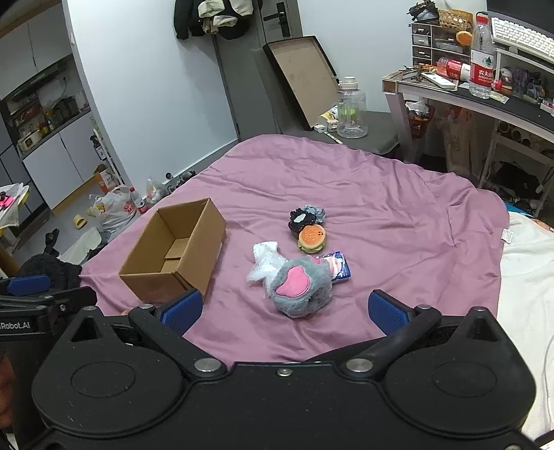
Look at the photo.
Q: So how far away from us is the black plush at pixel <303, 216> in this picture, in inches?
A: about 19.8 inches
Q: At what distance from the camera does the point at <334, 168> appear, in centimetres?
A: about 68.3 centimetres
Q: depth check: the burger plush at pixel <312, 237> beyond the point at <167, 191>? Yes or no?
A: no
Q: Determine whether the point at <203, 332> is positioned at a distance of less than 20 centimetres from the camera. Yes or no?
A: no
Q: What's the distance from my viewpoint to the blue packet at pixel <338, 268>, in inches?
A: about 16.6 inches
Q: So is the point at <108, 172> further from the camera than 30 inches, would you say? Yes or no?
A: yes
